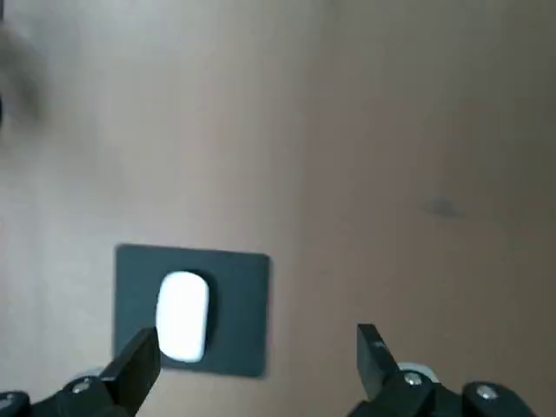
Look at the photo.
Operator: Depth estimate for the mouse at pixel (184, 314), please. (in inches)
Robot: 16.5 in from the camera.
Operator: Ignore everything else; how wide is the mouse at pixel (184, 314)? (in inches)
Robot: Close to 2.7 in.
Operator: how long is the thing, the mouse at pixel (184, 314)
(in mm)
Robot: 115 mm.
